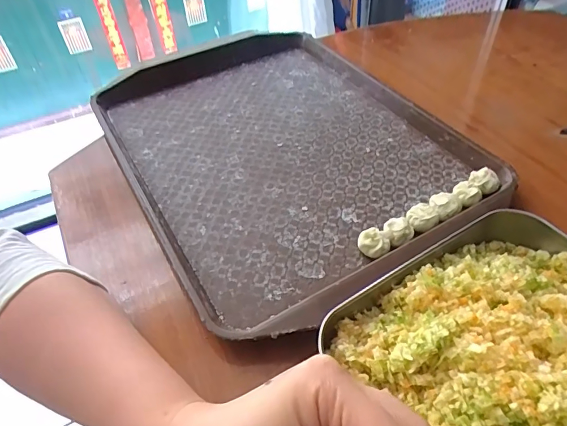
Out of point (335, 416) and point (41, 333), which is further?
point (41, 333)

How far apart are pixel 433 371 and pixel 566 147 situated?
33.7 centimetres

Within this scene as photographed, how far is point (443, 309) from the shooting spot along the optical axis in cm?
25.5

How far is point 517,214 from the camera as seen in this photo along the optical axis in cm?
30.9

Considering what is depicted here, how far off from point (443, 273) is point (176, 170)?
0.275 metres

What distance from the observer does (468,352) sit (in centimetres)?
22.4

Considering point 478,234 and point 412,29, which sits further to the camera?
point 412,29

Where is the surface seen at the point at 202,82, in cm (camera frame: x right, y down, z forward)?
(-10.4, -16.8, 55.0)

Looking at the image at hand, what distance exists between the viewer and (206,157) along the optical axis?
443mm

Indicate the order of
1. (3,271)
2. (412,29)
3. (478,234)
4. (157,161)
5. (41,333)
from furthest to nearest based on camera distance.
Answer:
(412,29) → (157,161) → (478,234) → (3,271) → (41,333)

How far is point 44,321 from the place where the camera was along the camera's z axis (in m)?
0.245

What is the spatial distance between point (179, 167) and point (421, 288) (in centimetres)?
27.0

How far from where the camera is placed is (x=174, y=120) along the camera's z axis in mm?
488

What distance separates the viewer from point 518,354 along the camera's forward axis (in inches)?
8.61

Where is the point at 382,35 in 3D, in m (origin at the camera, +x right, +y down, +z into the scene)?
(0.147, -0.264, 0.634)

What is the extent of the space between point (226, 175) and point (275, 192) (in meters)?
0.058

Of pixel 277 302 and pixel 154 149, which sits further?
pixel 154 149

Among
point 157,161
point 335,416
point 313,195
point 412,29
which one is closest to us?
point 335,416

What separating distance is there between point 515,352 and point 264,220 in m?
0.216

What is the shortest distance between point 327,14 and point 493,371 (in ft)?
4.116

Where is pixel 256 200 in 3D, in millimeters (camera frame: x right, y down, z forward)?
(-25, -11, 392)

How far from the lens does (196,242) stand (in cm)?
36.3

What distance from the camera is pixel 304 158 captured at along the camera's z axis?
0.433 metres
